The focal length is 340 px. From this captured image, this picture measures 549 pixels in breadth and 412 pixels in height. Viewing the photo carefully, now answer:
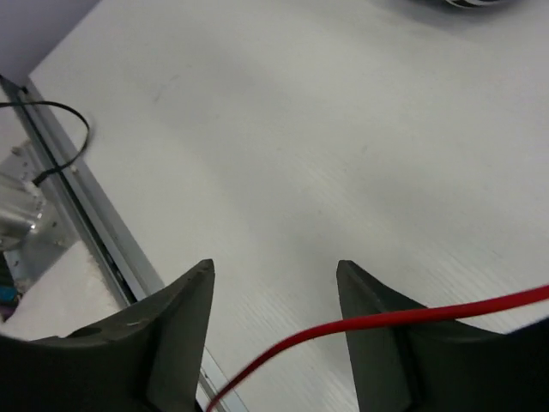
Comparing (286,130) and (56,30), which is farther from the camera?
(56,30)

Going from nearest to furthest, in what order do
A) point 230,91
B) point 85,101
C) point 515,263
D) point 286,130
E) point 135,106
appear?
point 515,263 → point 286,130 → point 230,91 → point 135,106 → point 85,101

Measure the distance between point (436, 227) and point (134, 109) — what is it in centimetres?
35.5

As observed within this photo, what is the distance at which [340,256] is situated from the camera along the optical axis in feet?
0.85

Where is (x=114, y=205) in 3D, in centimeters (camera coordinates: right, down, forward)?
(-17.7, -0.3, 36.2)

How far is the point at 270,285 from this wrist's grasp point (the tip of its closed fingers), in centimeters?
12.8

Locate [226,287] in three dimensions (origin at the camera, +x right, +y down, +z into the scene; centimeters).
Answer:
(-4.4, 6.6, 28.4)

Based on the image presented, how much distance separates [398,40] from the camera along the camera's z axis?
306 millimetres

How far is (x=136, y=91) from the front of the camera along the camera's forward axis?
1.357ft

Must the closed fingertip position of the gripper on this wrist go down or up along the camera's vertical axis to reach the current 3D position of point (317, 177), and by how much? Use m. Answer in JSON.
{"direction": "up", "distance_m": 0.050}

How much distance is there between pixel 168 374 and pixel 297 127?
0.851 feet

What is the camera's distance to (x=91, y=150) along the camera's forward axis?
406mm

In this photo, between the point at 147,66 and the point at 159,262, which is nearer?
the point at 159,262

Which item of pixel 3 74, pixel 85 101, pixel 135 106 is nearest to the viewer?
pixel 135 106

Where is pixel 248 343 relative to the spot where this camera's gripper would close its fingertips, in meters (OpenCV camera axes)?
(-0.022, 0.082, 0.113)

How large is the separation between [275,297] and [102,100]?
0.35 metres

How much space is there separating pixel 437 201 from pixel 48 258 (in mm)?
382

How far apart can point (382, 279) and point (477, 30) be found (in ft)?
0.74

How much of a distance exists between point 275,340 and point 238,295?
0.155 feet

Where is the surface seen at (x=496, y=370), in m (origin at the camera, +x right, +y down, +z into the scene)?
(0.030, 0.022, 0.046)

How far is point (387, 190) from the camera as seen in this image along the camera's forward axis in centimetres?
26.3

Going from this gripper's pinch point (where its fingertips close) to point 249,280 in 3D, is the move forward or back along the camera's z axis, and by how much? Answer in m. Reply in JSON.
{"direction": "forward", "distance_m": 0.130}

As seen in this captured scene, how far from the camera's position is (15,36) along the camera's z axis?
519 mm

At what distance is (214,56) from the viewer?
1.261ft

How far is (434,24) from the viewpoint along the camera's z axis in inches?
11.76

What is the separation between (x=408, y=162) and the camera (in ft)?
0.87

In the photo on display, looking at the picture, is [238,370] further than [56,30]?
No
